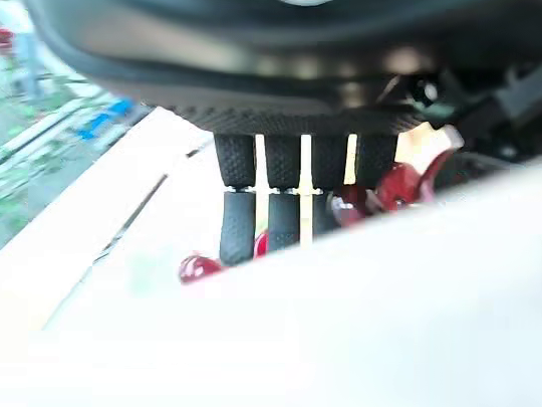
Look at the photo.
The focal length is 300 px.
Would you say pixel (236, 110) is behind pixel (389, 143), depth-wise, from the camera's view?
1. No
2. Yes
1
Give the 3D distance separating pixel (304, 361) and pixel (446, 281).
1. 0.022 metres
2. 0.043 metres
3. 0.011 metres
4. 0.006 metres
2
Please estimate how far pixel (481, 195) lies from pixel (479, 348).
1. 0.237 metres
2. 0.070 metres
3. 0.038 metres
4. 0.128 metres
3
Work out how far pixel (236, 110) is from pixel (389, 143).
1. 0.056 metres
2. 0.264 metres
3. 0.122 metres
1
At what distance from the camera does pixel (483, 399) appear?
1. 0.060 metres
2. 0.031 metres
1
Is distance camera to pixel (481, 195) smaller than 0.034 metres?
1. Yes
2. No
2
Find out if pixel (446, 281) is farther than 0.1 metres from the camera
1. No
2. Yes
1
